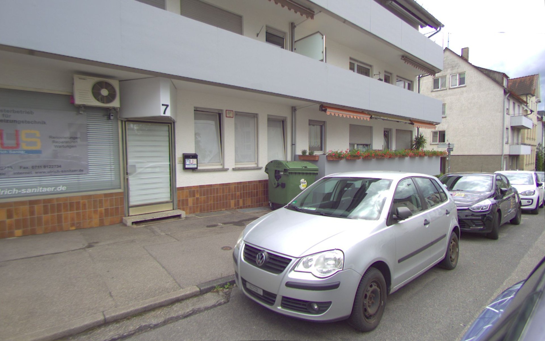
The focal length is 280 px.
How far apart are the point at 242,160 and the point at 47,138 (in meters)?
4.66

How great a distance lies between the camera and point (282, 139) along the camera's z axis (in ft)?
31.8

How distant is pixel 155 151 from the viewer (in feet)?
22.2

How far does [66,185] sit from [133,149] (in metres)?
1.47

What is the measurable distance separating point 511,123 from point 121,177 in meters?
33.5

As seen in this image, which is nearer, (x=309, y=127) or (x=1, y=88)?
(x=1, y=88)

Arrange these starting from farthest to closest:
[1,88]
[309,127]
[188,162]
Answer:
[309,127]
[188,162]
[1,88]

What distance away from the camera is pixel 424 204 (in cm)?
425

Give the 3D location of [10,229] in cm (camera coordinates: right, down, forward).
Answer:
(-463, 108, 506)

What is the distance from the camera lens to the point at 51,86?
5406 millimetres

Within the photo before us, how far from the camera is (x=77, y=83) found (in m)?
5.31

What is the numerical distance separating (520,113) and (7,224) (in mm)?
36361

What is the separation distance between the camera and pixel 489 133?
25.8 m

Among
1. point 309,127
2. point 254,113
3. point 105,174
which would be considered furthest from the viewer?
point 309,127

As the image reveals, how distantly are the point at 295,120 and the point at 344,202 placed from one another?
5.44 m

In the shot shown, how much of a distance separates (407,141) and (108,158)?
14847mm

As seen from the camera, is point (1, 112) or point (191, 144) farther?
point (191, 144)

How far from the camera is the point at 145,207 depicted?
6577mm

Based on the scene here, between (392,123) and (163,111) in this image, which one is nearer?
(163,111)

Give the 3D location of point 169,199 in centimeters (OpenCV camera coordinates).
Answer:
(-245, 76, 699)

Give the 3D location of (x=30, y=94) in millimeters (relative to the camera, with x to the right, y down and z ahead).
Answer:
(-4417, -1305, 5229)

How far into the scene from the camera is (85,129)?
19.0ft

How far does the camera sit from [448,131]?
2826cm
